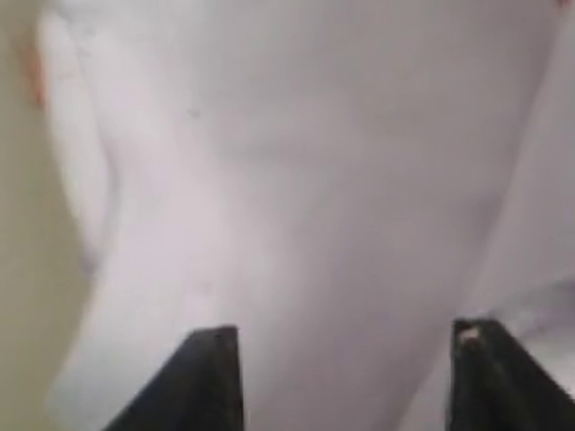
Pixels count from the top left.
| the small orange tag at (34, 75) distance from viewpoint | 244 mm. |
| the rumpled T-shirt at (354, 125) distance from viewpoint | 200 mm. |
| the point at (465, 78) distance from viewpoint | 183 mm. |
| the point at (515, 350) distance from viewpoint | 105 mm. |
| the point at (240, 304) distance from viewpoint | 229 mm. |
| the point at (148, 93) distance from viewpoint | 225 mm. |
